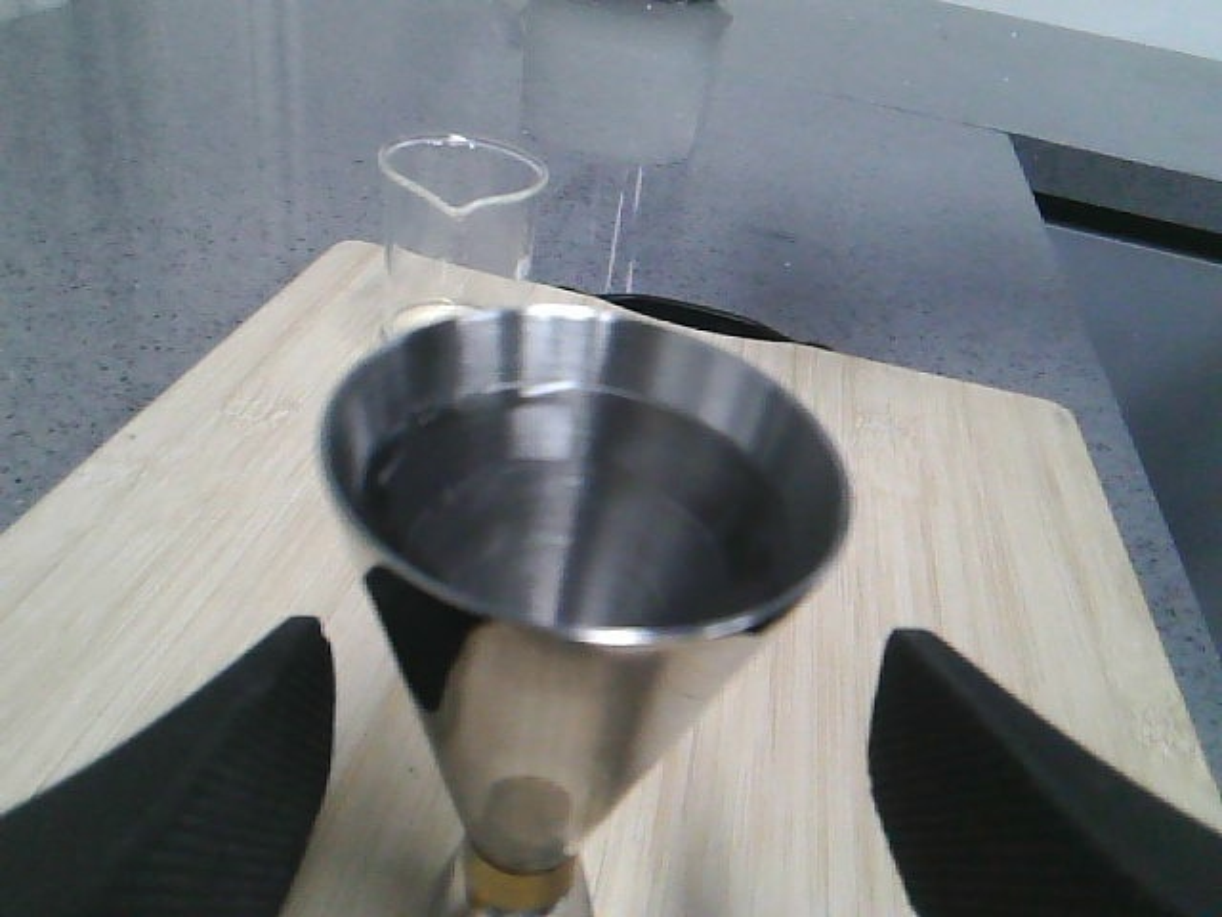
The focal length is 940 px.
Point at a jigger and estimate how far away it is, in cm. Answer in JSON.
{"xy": [587, 505], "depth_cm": 10.3}
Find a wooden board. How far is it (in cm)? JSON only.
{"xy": [193, 535], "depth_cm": 22.6}
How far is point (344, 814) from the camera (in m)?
0.18
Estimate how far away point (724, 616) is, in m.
0.09
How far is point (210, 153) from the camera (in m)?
0.46
